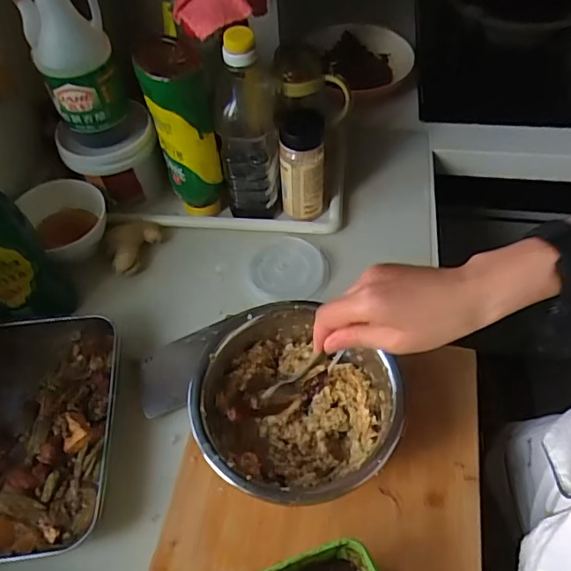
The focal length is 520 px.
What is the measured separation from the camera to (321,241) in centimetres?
73.4

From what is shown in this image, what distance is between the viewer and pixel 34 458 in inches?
20.96

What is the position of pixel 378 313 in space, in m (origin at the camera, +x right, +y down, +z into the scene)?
(0.066, 0.020, 0.369)

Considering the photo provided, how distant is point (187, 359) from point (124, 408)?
0.283 ft

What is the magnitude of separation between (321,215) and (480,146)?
0.31m

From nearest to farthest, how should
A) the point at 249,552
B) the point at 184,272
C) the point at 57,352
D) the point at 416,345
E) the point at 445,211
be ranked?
the point at 416,345 < the point at 249,552 < the point at 57,352 < the point at 184,272 < the point at 445,211

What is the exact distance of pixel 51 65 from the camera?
1.958 ft

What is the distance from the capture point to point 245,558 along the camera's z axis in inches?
19.13

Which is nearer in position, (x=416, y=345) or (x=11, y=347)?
(x=416, y=345)

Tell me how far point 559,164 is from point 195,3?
2.037ft

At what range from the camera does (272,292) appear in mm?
671

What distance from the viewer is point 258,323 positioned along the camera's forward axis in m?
0.55

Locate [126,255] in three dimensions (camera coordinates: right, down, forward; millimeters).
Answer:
(-208, -39, 683)

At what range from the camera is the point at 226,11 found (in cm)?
59.7

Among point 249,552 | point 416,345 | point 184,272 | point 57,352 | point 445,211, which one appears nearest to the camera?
point 416,345

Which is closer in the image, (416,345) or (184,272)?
(416,345)

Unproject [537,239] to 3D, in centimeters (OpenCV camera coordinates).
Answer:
(17.7, -3.2, 36.8)

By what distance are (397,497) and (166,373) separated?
0.28 m

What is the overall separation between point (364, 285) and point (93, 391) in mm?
354

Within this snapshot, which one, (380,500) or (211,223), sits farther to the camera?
(211,223)

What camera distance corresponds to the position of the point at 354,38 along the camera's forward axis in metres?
0.96

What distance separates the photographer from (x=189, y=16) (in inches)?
23.44

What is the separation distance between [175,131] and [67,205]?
22.6 centimetres
